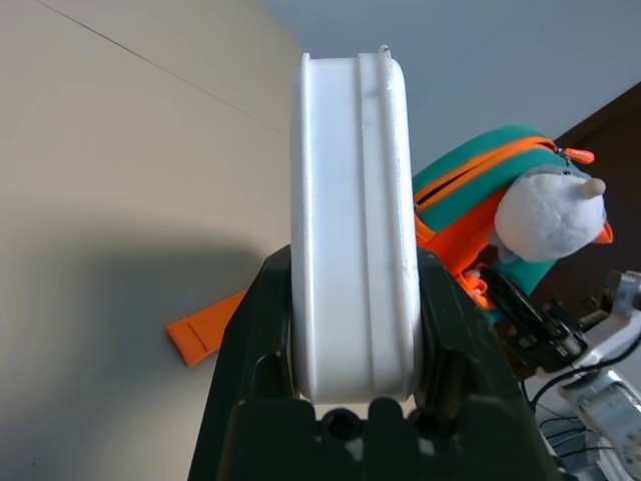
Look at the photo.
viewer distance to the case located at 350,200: 9 centimeters
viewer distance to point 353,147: 9 centimeters
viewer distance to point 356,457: 6 centimeters
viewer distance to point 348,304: 9 centimeters
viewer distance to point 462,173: 40 centimeters
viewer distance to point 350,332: 8 centimeters
